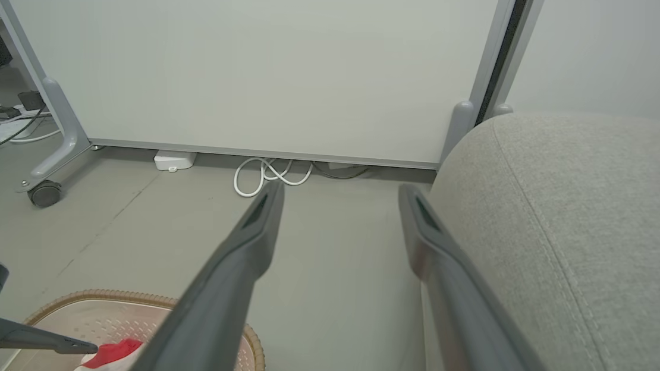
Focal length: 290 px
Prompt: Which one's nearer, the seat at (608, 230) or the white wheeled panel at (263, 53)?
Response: The seat.

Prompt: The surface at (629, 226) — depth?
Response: 6.8 in.

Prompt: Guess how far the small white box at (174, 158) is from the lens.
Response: 31.3 in.

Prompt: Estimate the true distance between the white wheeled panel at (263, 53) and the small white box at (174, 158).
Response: 15.9 in.

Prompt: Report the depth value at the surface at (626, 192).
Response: 7.7 in.

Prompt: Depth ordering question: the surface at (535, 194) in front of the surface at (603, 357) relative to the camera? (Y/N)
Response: N.

